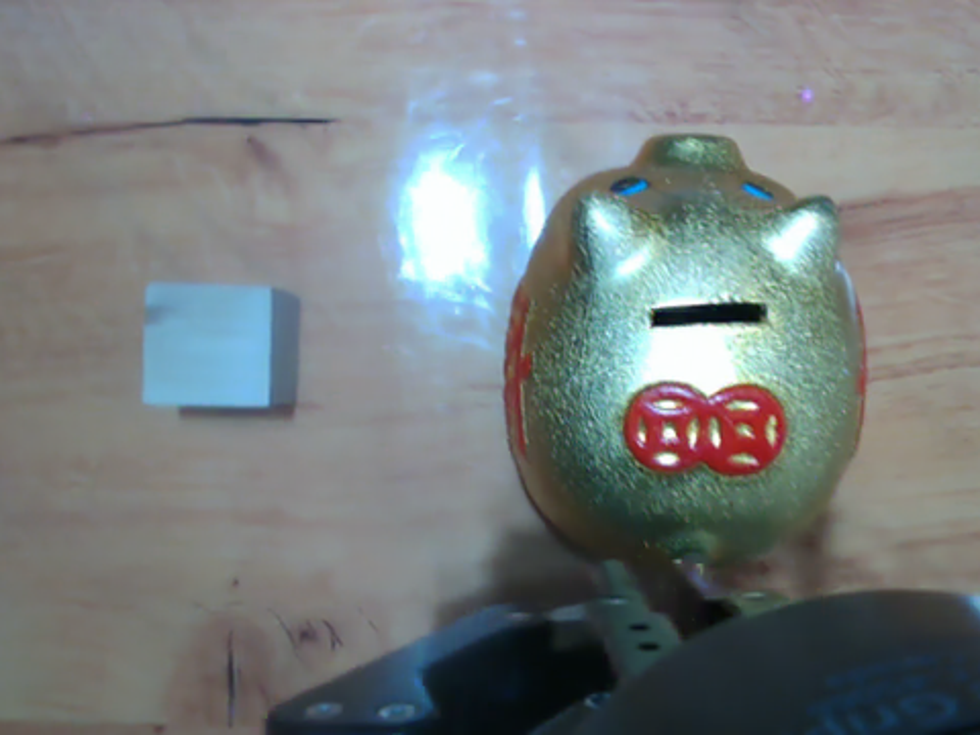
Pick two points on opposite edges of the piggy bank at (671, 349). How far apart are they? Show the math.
True span ≈ 12.3 cm
Edges: (507, 349), (862, 349)
Span in the image = 862 - 507 = 355 px
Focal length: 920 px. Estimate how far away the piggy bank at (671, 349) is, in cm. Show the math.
Distance = focal length * true span / span in the image = 920 * 12.3 / 355 = 31.9 cm
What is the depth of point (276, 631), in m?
0.420
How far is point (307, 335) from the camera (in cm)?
41.8
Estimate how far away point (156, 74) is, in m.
0.417
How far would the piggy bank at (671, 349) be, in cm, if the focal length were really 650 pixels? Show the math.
Distance = focal length * true span / span in the image = 650 * 12.3 / 355 = 22.5 cm
